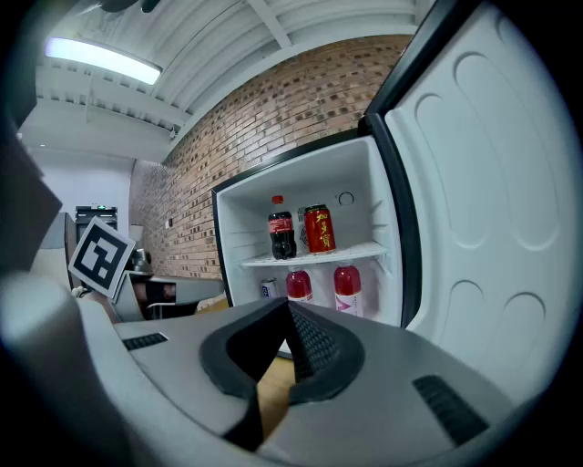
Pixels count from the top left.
From where the picture was taken, the dark cola bottle near x=282, y=228 is about 32.4 cm away.
As far as I can tell, the surface at x=345, y=290 is 29.9 cm from the camera.
A string stretched from the red can near x=319, y=228 to the dark cola bottle near x=282, y=228 would measure 8.6 cm.
Between the red can near x=319, y=228 and the surface at x=412, y=183, the nearer to the camera turns out to be the surface at x=412, y=183.
The range from the camera to the surface at x=341, y=262 is 31.3 cm.
